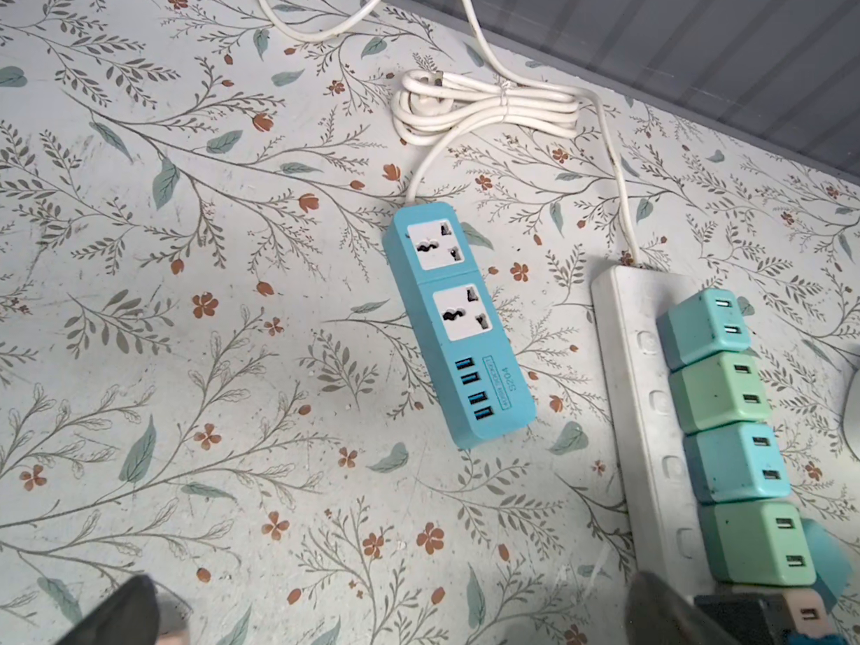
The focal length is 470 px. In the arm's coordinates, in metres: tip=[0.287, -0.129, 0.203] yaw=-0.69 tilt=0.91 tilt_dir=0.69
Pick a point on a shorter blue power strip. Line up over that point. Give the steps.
Shorter blue power strip: at (460, 327)
Where the gripper would land: (302, 576)
Offset right in the picture ≈ 0.090 m
Offset up in the picture ≈ 0.138 m
Picture right, in the arm's axes = (cos(yaw), sin(yaw)) = (cos(-0.69), sin(-0.69)) = (0.771, -0.637)
Picture up, in the arm's axes = (-sin(yaw), cos(yaw)) = (0.637, 0.771)
Move = offset right * picture right + offset up * picture up = 0.090 * (0.771, -0.637) + 0.138 * (0.637, 0.771) = (0.157, 0.049) m
Target = tip + move = (0.287, -0.129) + (0.157, 0.049) = (0.444, -0.080) m
Length of the move = sqrt(0.157^2 + 0.049^2) = 0.164 m
Lined up already (within 0.02 m)? 0.164 >= 0.02, so no
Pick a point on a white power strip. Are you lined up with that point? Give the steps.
White power strip: at (642, 413)
Where the gripper would land: (302, 576)
Offset right in the picture ≈ 0.221 m
Offset up in the picture ≈ 0.093 m
Picture right, in the arm's axes = (cos(yaw), sin(yaw)) = (cos(-0.69), sin(-0.69)) = (0.771, -0.637)
Picture up, in the arm's axes = (-sin(yaw), cos(yaw)) = (0.637, 0.771)
Move = offset right * picture right + offset up * picture up = 0.221 * (0.771, -0.637) + 0.093 * (0.637, 0.771) = (0.230, -0.069) m
Target = tip + move = (0.287, -0.129) + (0.230, -0.069) = (0.517, -0.198) m
Length of the move = sqrt(0.230^2 + (-0.069)^2) = 0.240 m
Lined up (within 0.02 m)? 0.240 >= 0.02, so no
